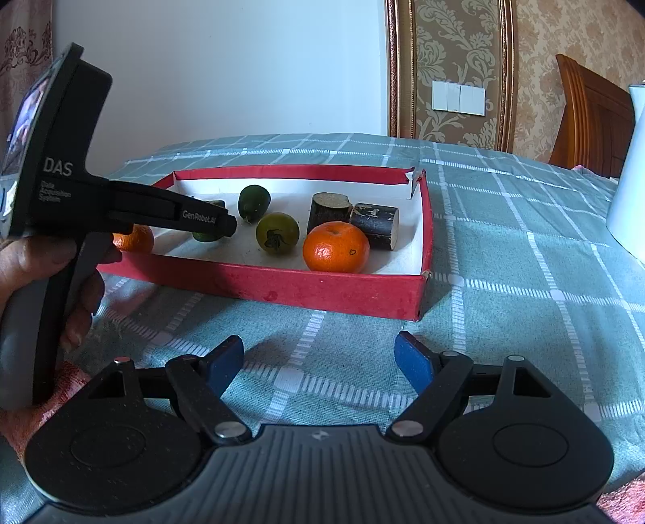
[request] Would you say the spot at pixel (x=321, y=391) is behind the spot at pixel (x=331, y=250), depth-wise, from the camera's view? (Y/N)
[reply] N
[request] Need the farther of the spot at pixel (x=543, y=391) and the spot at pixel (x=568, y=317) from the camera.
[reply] the spot at pixel (x=568, y=317)
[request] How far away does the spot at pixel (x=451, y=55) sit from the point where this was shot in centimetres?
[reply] ~64.1 cm
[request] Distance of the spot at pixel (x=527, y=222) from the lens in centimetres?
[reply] ~28.0 cm
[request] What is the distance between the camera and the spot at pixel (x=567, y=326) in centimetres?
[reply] ~15.8 cm
